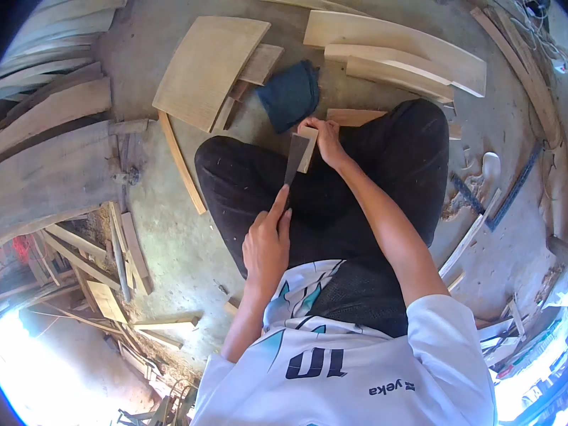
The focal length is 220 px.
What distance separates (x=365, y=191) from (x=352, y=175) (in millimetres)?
47

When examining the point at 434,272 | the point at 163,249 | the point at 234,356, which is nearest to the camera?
the point at 434,272

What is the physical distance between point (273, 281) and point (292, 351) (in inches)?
4.67

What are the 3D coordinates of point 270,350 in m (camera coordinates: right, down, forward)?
(-0.025, 0.226, 0.310)

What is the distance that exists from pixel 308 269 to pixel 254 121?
427 mm

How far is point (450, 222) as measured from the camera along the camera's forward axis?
528 mm

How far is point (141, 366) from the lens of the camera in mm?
1329

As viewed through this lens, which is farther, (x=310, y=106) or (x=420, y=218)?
(x=310, y=106)

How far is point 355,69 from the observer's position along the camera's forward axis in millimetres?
430

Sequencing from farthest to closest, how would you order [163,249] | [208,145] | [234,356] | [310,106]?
1. [163,249]
2. [310,106]
3. [208,145]
4. [234,356]

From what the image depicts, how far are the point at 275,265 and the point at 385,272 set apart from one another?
0.179 meters

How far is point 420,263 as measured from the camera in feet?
0.806

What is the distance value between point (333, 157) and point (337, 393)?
39.2cm

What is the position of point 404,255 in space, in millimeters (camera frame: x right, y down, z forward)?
(168, 59, 269)

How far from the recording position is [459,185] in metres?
0.497

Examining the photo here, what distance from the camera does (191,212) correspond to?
711 mm

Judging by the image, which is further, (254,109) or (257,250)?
(254,109)

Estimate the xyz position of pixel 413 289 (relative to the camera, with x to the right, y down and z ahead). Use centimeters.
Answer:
(17.1, 10.1, 24.1)

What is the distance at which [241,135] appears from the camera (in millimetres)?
595

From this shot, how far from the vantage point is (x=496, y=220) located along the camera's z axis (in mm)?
479

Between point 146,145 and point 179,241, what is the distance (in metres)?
0.384

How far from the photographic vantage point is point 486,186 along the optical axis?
0.471 m

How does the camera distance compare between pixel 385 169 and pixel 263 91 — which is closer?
pixel 385 169
